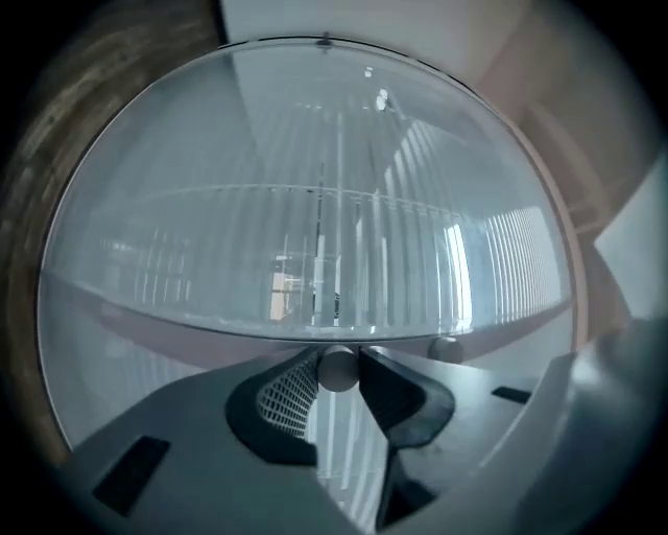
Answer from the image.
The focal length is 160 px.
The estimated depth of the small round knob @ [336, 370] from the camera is 10.5 centimetres.
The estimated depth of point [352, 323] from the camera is 12.6 centimetres.
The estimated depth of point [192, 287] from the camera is 10.8 centimetres.
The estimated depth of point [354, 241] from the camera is 14.0 centimetres.
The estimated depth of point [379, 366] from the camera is 8.3 centimetres.
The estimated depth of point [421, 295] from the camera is 13.5 centimetres.
